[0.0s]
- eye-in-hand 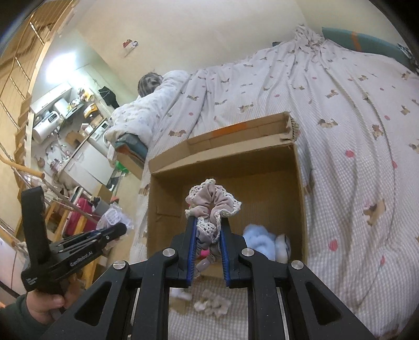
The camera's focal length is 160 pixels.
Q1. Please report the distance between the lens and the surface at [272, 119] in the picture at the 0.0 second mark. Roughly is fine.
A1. 1 foot.

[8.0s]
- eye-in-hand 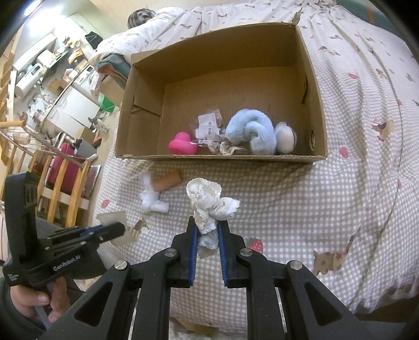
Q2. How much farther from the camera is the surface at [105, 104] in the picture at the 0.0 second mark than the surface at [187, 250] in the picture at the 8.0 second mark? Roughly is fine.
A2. 8 feet.

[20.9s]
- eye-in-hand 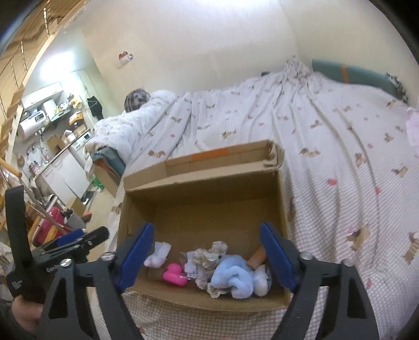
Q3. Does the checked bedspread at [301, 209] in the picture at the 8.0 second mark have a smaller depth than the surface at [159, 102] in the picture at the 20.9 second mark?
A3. Yes.

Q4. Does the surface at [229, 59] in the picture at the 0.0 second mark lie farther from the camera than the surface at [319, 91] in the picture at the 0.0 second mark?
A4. Yes.

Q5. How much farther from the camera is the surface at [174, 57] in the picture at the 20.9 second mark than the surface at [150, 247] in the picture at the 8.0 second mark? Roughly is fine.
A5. 3 feet.

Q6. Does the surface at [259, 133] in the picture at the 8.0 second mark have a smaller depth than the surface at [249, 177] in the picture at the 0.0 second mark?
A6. Yes.

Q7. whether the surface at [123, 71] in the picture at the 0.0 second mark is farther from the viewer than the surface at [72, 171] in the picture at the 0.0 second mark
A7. No.

